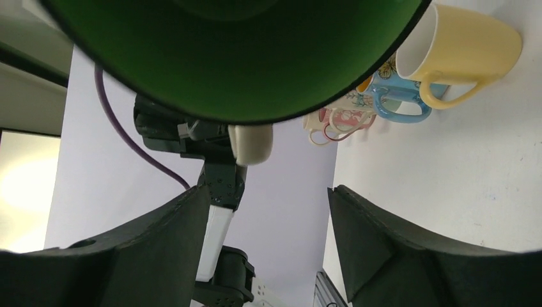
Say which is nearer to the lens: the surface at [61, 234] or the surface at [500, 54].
the surface at [500, 54]

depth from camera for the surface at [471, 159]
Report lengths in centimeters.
around 33.2 centimetres

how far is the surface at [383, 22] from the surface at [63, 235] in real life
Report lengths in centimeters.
around 115.4 centimetres

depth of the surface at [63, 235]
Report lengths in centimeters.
around 92.5 centimetres

